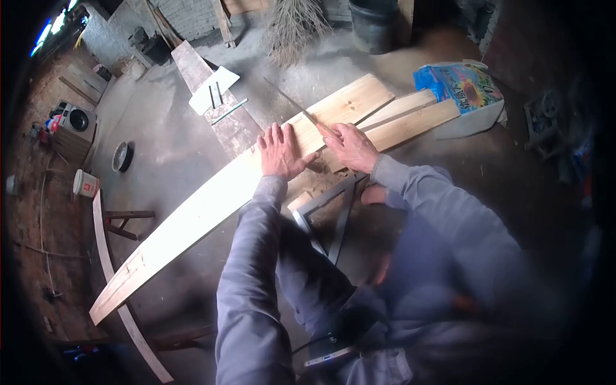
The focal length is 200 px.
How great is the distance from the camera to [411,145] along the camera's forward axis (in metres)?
0.97

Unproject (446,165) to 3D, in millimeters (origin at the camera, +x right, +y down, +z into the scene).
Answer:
(767, -87, 885)

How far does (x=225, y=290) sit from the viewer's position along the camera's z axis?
0.24m

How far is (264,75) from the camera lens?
1194 mm

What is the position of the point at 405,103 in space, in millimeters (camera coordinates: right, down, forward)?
(559, -435, 955)

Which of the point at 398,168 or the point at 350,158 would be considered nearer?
the point at 398,168

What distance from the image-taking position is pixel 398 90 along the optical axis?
3.267 ft

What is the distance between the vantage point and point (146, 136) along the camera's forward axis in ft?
4.51

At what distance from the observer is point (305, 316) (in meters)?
0.41

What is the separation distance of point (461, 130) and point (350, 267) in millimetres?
995

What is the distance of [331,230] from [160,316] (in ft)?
4.92

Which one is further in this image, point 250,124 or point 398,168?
point 250,124

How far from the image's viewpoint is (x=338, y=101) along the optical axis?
1.767 feet

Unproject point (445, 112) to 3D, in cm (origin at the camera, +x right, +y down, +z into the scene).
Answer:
(83.9, -41.0, 92.0)

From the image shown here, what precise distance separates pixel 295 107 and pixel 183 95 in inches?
45.24

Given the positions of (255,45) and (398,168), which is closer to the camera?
(398,168)

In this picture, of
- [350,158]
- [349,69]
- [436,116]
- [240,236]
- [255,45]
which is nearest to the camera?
[240,236]

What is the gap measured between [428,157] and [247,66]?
139.0cm

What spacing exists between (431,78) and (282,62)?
1.01m

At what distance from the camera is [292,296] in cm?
42.4

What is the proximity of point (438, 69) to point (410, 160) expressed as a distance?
74.9cm

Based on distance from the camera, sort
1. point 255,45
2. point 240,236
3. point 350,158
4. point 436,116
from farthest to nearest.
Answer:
point 255,45
point 436,116
point 350,158
point 240,236

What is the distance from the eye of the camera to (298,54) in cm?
113.7
